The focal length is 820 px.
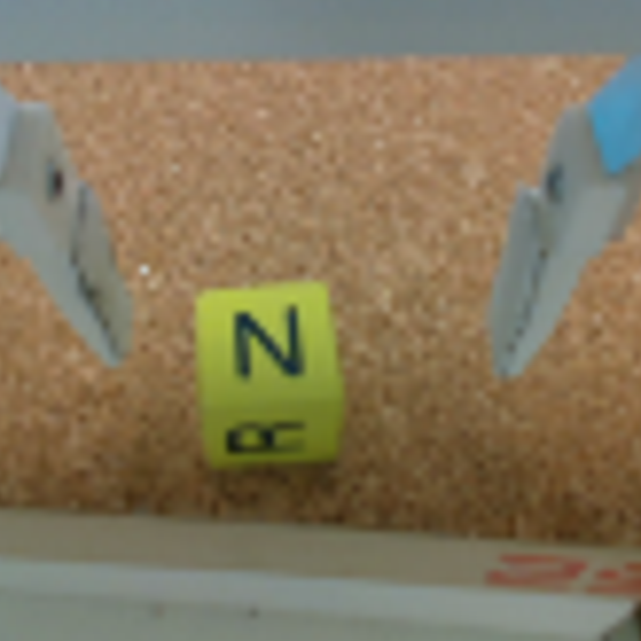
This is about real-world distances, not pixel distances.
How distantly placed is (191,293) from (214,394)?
2.62 inches

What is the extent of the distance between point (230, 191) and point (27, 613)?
6.98 inches

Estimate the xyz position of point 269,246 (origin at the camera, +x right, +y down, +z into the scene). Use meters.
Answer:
(-0.017, -0.024, 0.270)

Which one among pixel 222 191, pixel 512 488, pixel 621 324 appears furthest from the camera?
pixel 222 191

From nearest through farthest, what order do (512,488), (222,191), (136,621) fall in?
(512,488), (222,191), (136,621)

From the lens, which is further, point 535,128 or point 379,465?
point 535,128

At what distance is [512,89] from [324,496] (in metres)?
0.178

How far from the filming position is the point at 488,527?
21.8cm

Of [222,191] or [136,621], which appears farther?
[136,621]

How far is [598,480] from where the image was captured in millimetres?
226

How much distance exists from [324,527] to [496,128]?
163 mm

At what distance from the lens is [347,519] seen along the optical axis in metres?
0.218

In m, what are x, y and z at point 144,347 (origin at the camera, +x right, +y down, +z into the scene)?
(-0.053, 0.008, 0.248)

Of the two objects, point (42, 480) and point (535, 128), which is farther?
point (535, 128)

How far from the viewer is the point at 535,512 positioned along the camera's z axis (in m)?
0.220

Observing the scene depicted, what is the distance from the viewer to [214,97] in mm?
310

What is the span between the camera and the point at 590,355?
248 mm

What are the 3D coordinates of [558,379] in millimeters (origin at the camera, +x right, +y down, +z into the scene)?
(71, 17, 243)

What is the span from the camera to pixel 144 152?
0.294 m

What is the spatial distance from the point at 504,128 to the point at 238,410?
0.529ft

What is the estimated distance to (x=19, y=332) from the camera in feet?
0.825

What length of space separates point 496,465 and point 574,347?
48mm

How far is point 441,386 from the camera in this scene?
0.241 metres
